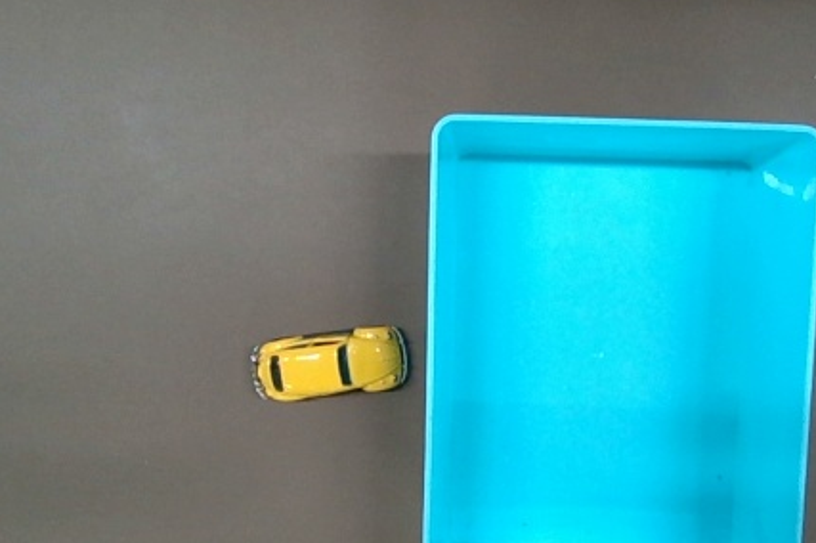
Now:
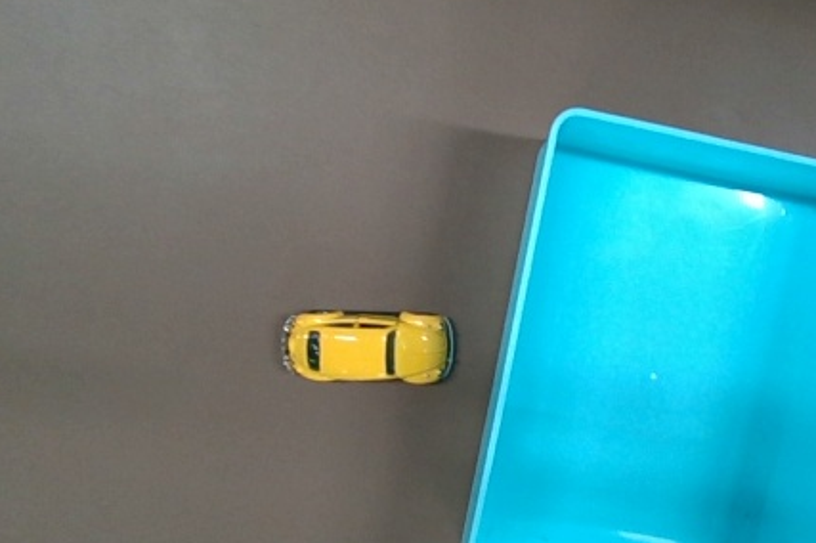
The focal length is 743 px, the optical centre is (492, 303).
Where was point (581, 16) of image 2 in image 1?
[471, 35]
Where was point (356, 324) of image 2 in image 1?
[310, 343]
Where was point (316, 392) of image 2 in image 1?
[287, 412]
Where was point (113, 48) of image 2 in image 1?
[75, 139]
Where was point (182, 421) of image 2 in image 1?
[177, 454]
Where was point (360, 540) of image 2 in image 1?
out of view
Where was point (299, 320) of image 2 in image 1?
[263, 349]
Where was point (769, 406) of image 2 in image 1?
[716, 367]
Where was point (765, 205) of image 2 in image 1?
[677, 176]
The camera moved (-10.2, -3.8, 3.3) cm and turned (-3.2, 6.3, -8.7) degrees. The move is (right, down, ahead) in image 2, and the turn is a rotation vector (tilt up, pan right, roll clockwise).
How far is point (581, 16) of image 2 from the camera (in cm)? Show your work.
Same point in image 1: (471, 35)
Lens distortion: small
Without the rotation = (471, 35) rotated by (3.2, -6.3, 8.7) degrees = (433, -21)
Parallax in x = 433 - 581 = -148 px
Pixels from centre = 433 - 492 = -59 px
Depth = (focal length * move right - pixels from centre * move ahead) / parallax = (743 * (-10.2) - (-59) * 3.3) / (-148) = (-7578.6 - (-194.7)) / (-148) = -7383.9 / (-148) = 49.9 cm
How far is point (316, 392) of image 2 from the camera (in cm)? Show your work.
Same point in image 1: (287, 412)
Lens distortion: small
Without the rotation = (287, 412) rotated by (3.2, -6.3, 8.7) degrees = (186, 334)
Parallax in x = 186 - 316 = -130 px
Pixels from centre = 186 - 492 = -306 px
Depth = (focal length * move right - pixels from centre * move ahead) / parallax = (743 * (-10.2) - (-306) * 3.3) / (-130) = (-7578.6 - (-1009.8)) / (-130) = -6568.8 / (-130) = 50.5 cm
